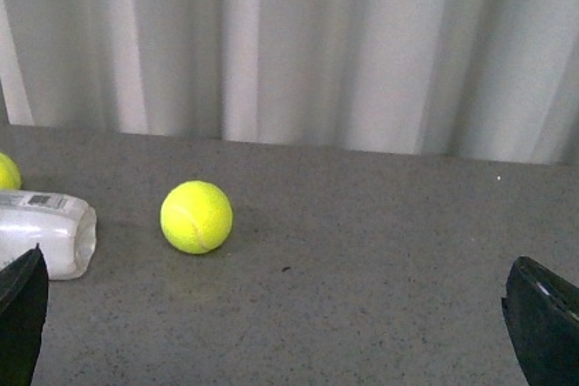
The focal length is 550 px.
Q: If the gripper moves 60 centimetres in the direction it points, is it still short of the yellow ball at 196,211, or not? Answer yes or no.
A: No
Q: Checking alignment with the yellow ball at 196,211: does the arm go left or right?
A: Left
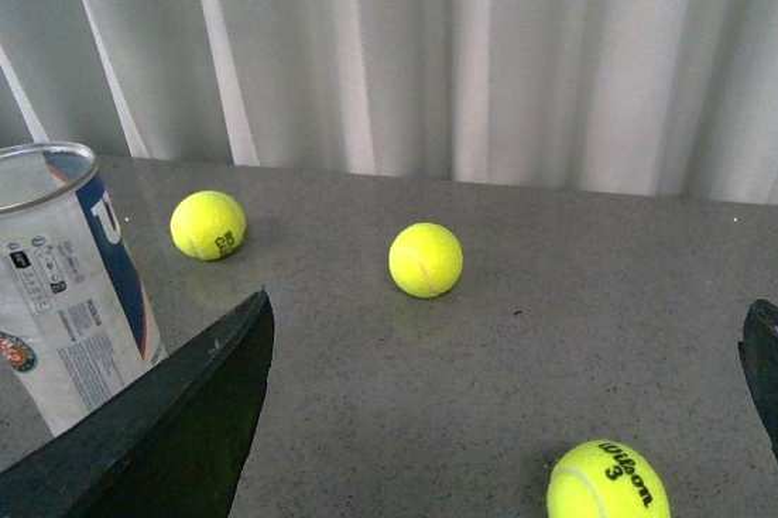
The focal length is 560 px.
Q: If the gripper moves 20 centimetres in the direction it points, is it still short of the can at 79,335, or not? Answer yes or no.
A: No
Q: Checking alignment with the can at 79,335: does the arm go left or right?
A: Left
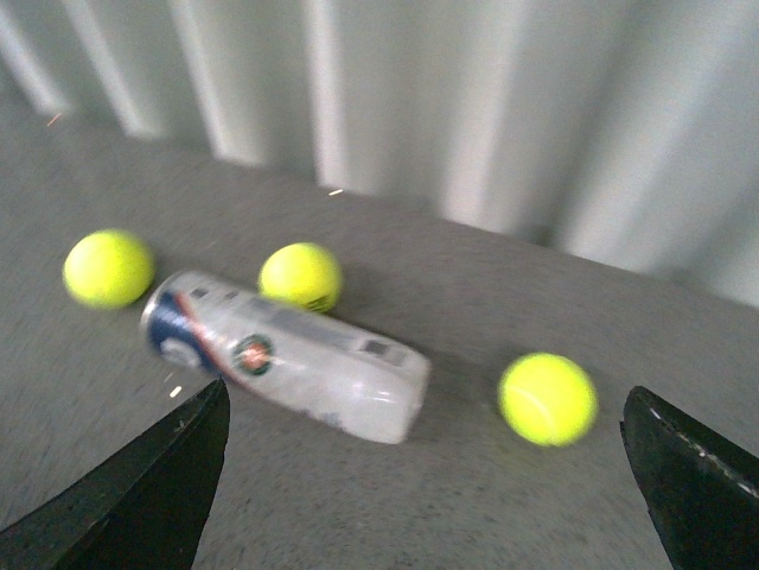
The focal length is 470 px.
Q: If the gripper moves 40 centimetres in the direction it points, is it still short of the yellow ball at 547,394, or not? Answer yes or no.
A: No
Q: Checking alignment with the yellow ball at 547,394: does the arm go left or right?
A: Right
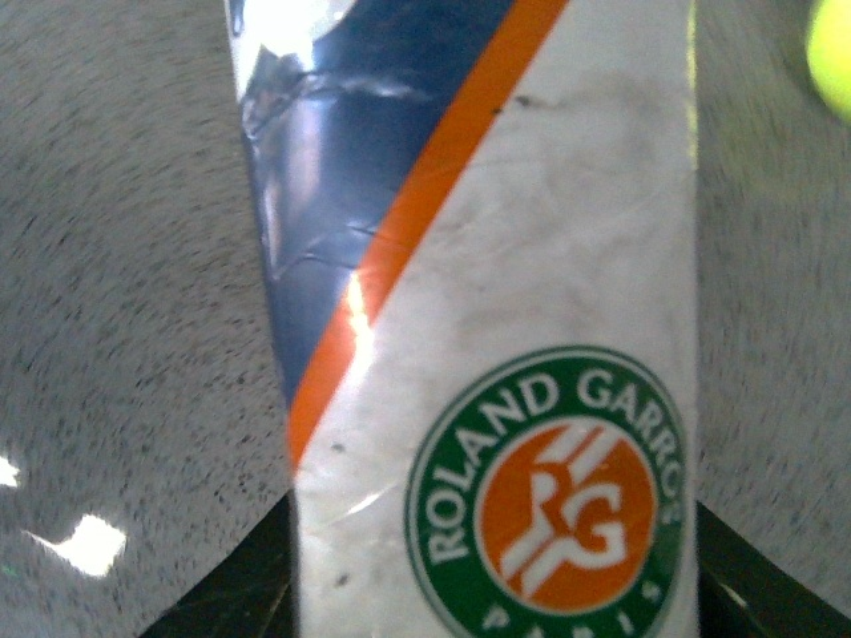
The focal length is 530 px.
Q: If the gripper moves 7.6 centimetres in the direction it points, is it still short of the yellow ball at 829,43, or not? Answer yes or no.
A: Yes
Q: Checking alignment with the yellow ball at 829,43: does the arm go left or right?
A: Right
